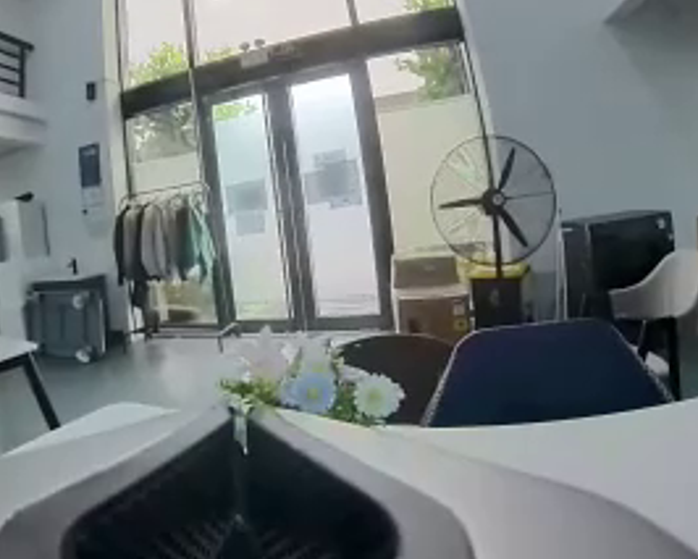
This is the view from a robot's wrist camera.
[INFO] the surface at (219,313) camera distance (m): 3.751
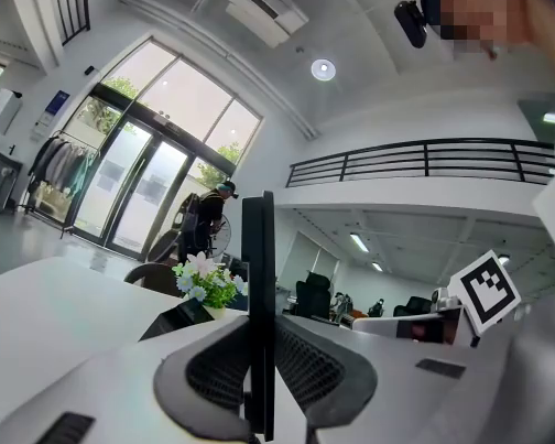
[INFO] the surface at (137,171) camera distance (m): 2.409
